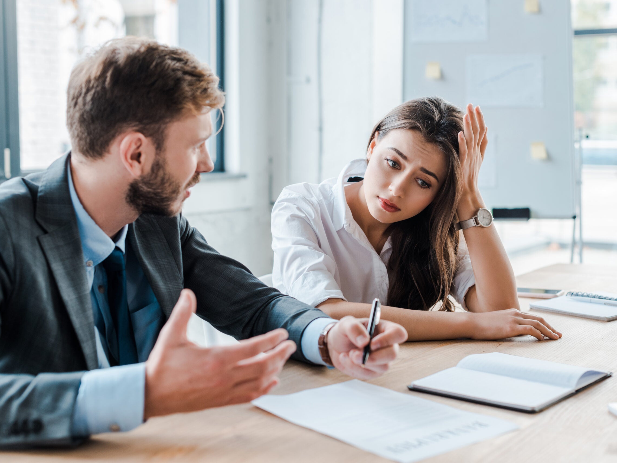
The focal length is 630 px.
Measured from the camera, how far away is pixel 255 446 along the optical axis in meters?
0.80

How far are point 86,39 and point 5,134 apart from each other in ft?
2.39

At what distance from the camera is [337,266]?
67.2 inches

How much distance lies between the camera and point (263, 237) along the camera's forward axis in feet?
12.8

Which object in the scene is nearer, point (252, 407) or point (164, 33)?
point (252, 407)

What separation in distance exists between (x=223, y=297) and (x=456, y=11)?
2.25m

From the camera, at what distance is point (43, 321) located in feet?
3.12

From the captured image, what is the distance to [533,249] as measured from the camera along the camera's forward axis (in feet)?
12.6

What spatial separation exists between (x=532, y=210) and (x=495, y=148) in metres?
0.34

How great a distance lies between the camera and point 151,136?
1.04 metres

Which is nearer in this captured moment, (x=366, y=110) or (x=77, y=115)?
(x=77, y=115)

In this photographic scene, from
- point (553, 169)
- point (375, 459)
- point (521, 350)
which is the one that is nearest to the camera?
point (375, 459)

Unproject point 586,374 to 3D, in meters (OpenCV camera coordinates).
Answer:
(0.47, 0.24, 1.07)

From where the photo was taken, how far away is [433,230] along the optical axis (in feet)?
5.61

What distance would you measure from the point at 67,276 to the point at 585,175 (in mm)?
3308

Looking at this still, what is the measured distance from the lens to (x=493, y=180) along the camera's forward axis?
300 cm

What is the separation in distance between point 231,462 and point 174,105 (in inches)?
23.0

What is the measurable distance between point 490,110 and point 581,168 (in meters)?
0.78

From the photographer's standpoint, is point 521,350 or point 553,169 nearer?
point 521,350

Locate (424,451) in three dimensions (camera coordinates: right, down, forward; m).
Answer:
(0.14, 0.27, 0.78)

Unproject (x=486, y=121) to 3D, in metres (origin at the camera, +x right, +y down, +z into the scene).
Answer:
(0.85, -0.52, 3.00)

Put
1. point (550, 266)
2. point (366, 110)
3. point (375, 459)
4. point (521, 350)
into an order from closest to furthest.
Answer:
point (375, 459) → point (521, 350) → point (550, 266) → point (366, 110)

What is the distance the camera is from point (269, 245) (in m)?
3.95
